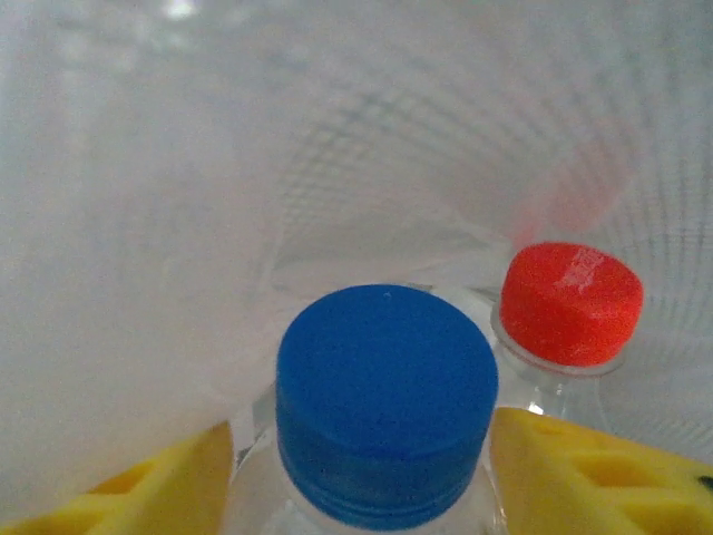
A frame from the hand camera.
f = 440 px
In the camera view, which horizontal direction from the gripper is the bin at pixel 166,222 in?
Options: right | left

left

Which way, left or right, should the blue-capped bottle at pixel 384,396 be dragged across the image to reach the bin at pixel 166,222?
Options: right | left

left

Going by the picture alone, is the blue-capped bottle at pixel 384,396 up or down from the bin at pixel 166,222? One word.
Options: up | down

down

